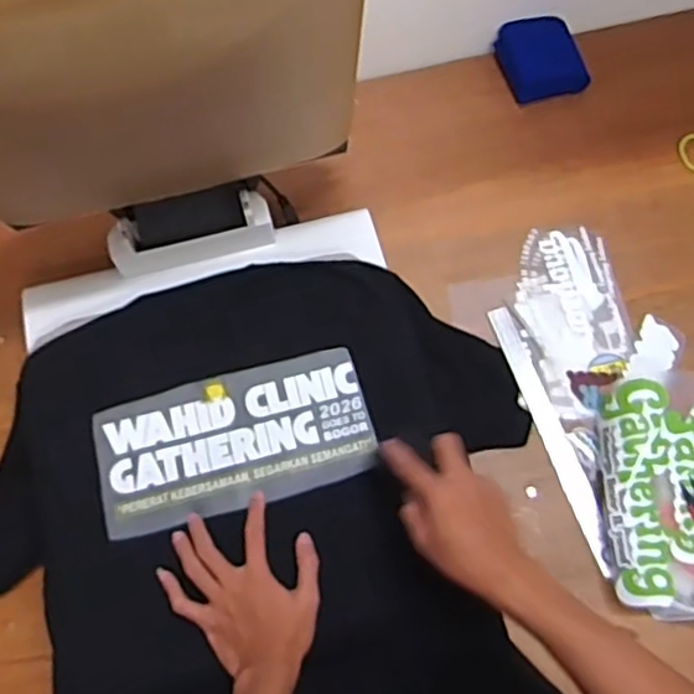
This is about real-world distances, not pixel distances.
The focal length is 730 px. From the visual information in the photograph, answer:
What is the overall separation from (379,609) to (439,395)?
0.24m

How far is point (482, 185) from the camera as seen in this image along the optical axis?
38.82 inches

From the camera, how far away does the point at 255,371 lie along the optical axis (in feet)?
2.56

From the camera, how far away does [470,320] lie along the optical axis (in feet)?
2.98

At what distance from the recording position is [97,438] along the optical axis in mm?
752

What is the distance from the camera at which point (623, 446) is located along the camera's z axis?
0.81 m

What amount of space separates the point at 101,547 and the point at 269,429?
0.20 metres

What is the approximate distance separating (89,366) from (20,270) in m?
0.26

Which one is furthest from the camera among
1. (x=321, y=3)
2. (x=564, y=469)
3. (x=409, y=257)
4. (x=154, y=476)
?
(x=409, y=257)

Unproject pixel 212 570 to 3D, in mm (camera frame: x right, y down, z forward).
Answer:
(-125, 207, 682)

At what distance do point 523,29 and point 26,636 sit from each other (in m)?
1.00

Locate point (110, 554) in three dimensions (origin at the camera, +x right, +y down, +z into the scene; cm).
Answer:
(-23.1, 20.2, 71.6)

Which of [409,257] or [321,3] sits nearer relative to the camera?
[321,3]

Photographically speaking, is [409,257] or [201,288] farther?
[409,257]

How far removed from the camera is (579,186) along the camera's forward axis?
96.5cm

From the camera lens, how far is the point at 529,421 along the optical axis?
2.808 feet

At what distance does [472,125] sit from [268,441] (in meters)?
0.56

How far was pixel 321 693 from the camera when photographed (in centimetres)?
75.0

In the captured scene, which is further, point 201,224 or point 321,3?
point 201,224

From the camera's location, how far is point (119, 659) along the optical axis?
0.69 meters

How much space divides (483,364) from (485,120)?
370 millimetres

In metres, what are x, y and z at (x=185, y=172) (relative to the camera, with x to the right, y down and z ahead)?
(-0.183, -0.198, 0.817)

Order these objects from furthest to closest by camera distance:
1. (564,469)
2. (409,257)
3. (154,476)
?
(409,257) > (564,469) > (154,476)
